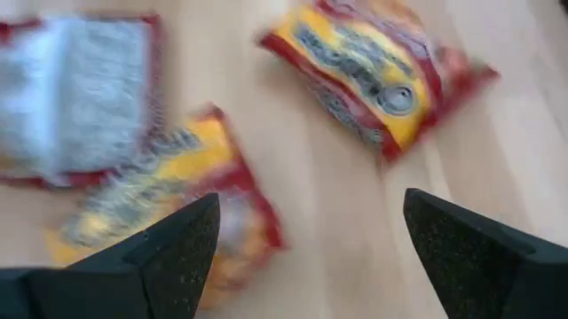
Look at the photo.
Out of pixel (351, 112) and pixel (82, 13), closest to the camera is pixel (351, 112).
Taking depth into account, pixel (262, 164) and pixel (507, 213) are 6.5 inches apart.
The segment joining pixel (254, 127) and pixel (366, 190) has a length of 3.6 inches.
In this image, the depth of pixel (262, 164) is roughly 8.1 inches.
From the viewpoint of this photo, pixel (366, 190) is 7.7 inches away.
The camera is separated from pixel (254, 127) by 8.5 inches.
